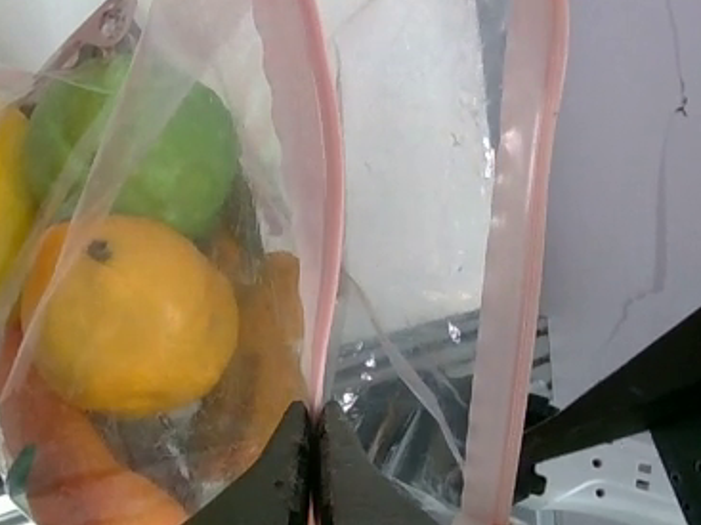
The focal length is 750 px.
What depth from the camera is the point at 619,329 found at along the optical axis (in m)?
0.751

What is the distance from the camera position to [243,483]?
10.0 cm

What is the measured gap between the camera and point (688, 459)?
241mm

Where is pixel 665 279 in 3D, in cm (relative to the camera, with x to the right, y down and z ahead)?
(29.8, 1.7, 71.8)

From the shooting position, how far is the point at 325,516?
0.089 m

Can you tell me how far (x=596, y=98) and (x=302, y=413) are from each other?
68.0 cm

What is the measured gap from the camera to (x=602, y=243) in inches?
29.67

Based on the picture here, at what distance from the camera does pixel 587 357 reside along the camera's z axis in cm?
77.7

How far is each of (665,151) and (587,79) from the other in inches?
4.14

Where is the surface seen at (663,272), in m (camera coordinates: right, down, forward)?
(0.296, 0.010, 0.718)

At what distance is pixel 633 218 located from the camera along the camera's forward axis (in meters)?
0.732

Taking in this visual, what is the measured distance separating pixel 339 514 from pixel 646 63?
712 millimetres

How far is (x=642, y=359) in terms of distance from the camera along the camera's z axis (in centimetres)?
22.8

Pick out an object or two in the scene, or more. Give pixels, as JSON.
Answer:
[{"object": "pink zipper", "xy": [295, 155]}, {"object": "bag", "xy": [421, 155]}, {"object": "orange fruit", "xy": [134, 317]}]

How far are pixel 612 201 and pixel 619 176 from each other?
0.025m
